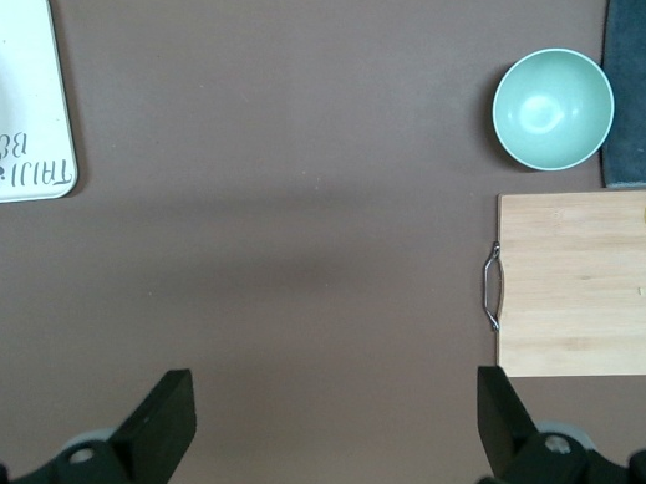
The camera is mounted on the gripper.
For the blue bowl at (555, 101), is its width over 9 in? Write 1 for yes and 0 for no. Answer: 0
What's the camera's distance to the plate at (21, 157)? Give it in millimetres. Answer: 604 mm
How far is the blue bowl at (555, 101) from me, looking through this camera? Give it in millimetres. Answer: 568 mm
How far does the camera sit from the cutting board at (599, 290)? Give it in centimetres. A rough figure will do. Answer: 60 cm
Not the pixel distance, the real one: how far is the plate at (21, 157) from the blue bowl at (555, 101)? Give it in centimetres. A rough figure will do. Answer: 66 cm
